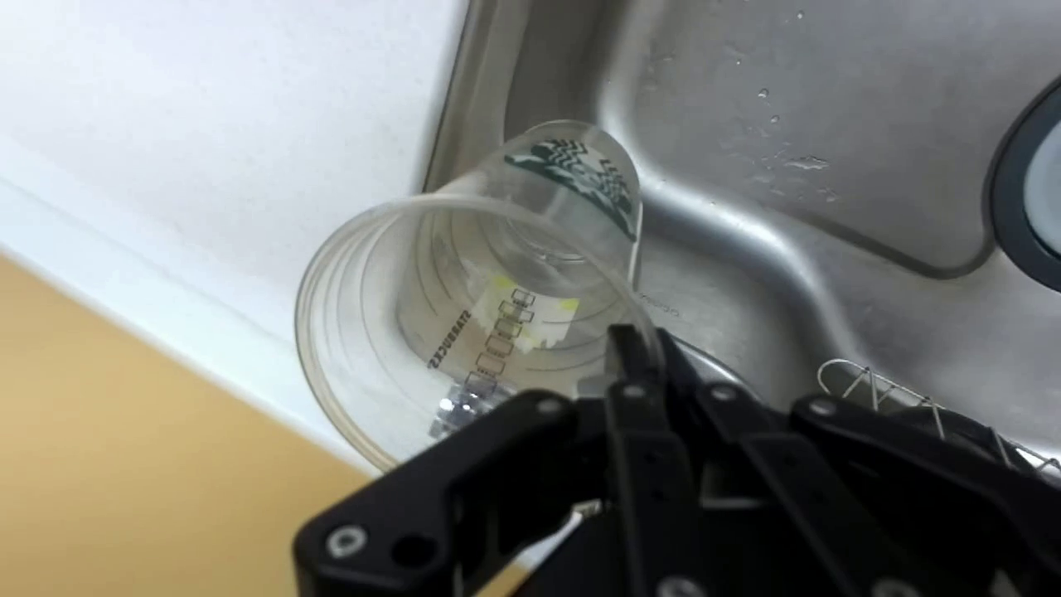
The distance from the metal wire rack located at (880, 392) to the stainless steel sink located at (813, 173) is 179 mm.
